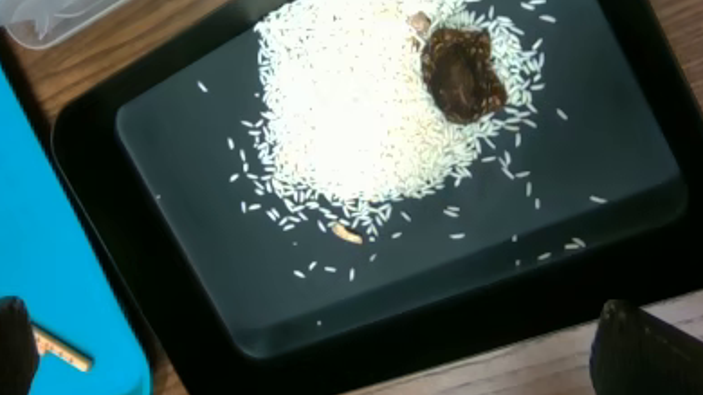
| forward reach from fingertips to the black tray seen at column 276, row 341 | 177 mm. |
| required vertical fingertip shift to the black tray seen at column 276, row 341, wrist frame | Down 183 mm. |
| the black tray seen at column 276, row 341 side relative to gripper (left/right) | Left. |
